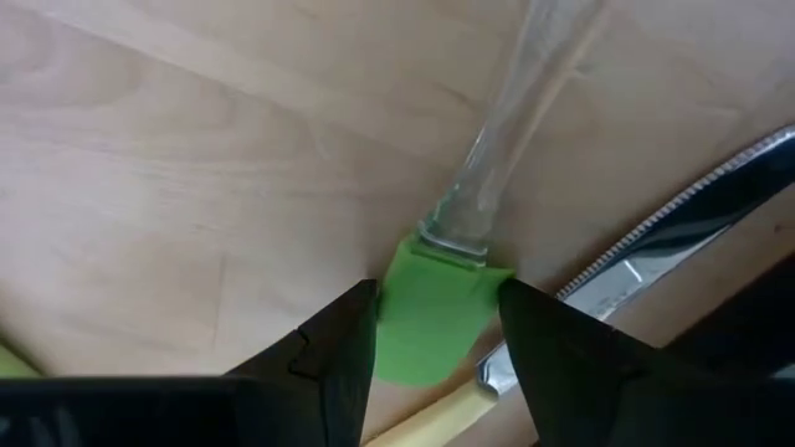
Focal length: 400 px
Do I correct left or right to get aligned with the cream-handled knife at pixel column 749, row 179?
Answer: right
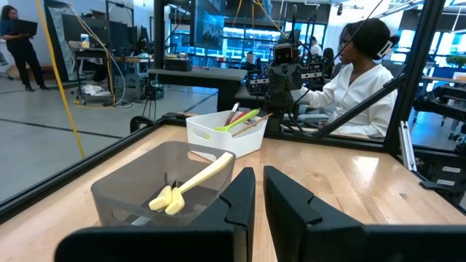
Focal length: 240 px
Do I correct left or right to get aligned with the grey rectangular plastic bin at pixel column 125, row 191?
Answer: left
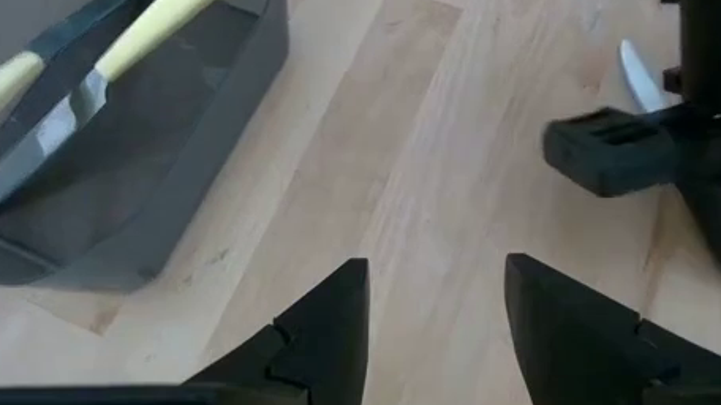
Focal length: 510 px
Do I correct left or right to get aligned with the grey bin at pixel column 84, row 233?
Answer: left
